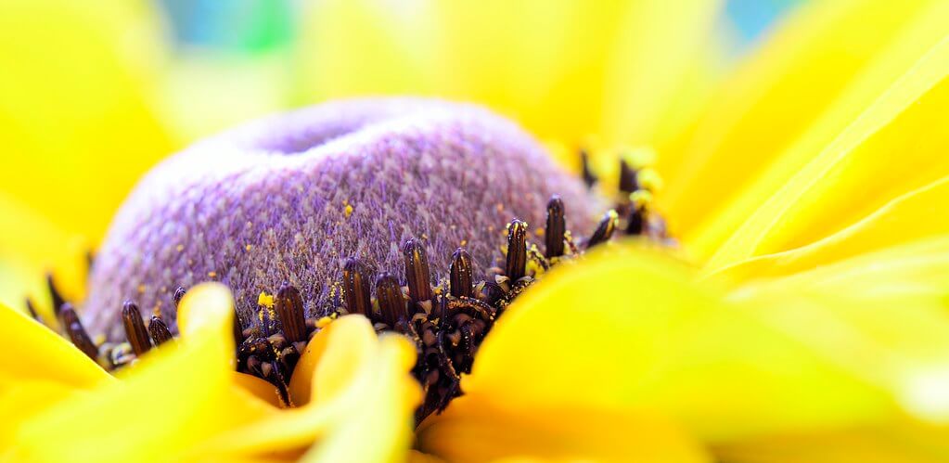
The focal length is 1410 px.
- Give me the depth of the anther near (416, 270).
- 4.3 centimeters
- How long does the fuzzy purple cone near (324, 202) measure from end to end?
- 1.5 centimeters
